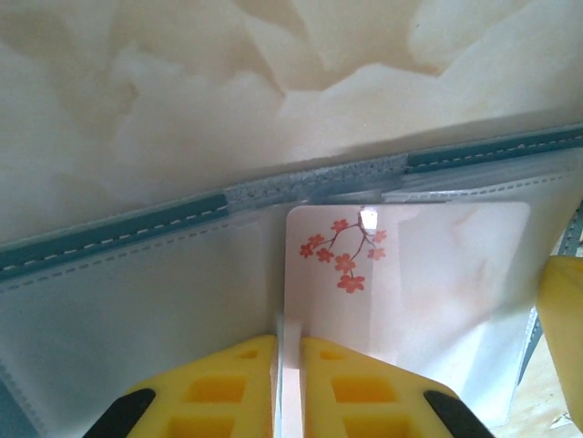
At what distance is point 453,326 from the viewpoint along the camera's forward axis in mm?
107

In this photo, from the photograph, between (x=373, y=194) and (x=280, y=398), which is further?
(x=280, y=398)

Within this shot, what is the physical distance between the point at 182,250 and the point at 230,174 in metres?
0.020

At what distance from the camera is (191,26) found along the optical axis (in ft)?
0.198

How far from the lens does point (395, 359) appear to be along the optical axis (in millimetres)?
107

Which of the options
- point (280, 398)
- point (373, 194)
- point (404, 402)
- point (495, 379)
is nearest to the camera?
point (404, 402)

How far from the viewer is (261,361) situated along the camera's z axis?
0.075 m

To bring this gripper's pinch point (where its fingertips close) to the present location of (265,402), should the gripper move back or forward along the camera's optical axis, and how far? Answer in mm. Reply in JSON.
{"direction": "back", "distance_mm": 31}

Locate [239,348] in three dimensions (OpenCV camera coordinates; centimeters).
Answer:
(-1.1, 2.9, 8.1)

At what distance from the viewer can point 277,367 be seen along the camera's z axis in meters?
0.096

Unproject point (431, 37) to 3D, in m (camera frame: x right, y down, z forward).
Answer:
(0.030, -0.037, 0.072)

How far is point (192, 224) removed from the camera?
0.076 m

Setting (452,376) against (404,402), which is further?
(452,376)

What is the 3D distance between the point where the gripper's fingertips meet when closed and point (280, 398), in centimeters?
2.0

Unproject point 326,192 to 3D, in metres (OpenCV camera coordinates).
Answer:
(0.009, -0.007, 0.081)

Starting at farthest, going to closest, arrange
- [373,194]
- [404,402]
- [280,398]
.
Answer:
[280,398]
[373,194]
[404,402]

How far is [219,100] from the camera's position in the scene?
0.067m

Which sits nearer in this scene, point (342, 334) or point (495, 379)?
point (342, 334)

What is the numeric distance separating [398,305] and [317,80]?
6.2 centimetres

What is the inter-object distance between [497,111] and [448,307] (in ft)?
0.178

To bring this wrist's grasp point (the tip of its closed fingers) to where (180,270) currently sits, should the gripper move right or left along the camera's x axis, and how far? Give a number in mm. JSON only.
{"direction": "left", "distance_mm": 24}

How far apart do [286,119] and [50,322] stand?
67 mm

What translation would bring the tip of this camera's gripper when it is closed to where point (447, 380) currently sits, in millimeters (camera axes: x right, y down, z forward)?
(54, 19, 26)

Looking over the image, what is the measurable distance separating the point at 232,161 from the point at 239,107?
0.035 feet

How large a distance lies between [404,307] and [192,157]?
0.068 metres

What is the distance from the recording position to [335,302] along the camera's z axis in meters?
0.092

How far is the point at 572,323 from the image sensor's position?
0.274 feet
